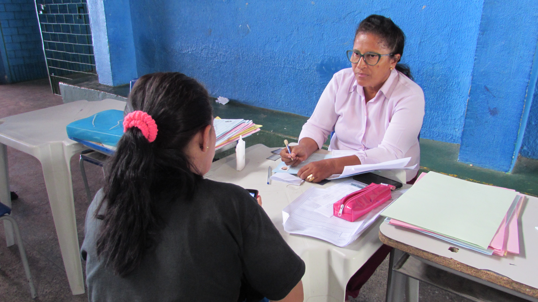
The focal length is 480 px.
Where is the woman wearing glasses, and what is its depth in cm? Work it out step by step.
Position in the image: (366, 115)
Edges: (347, 296), (383, 16)
Size in pixels = sqrt((383 - 347)^2 + (296 - 16)^2) = 282 px
Real size: about 105.0 cm
Depth = focal length * real size / size in pixels = 480 * 105.0 / 282 = 178.7 cm
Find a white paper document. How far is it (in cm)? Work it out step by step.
Position in the image: (454, 208)
Edges: (388, 207), (506, 213)
Size in pixels = sqrt((506 - 388)^2 + (213 - 207)^2) = 118 px
Real size: about 29.8 cm
Depth = focal length * real size / size in pixels = 480 * 29.8 / 118 = 121.2 cm
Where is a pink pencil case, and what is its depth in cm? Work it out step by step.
Position in the image: (362, 201)
Edges: (334, 214), (394, 186)
Size in pixels = sqrt((394 - 334)^2 + (214 - 186)^2) = 66 px
Real size: about 17.9 cm
Depth = focal length * real size / size in pixels = 480 * 17.9 / 66 = 130.2 cm
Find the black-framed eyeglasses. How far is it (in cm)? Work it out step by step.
Position in the image: (366, 56)
Edges: (347, 56), (392, 54)
Size in pixels = sqrt((392 - 347)^2 + (56 - 54)^2) = 45 px
Real size: about 16.1 cm
Depth = focal length * real size / size in pixels = 480 * 16.1 / 45 = 171.7 cm
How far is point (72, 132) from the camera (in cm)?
171.6
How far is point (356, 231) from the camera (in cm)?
121.2
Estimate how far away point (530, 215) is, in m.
1.220
